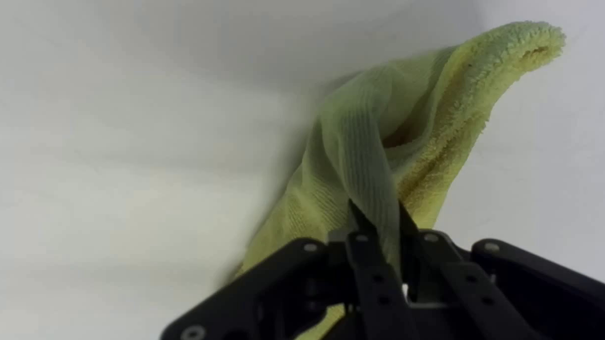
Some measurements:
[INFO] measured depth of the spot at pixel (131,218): 24.1 cm
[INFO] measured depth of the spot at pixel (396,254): 14.1 cm
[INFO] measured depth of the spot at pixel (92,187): 23.0 cm
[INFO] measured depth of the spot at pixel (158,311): 26.8 cm
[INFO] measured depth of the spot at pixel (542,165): 28.6 cm
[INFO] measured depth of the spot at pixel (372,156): 15.6 cm
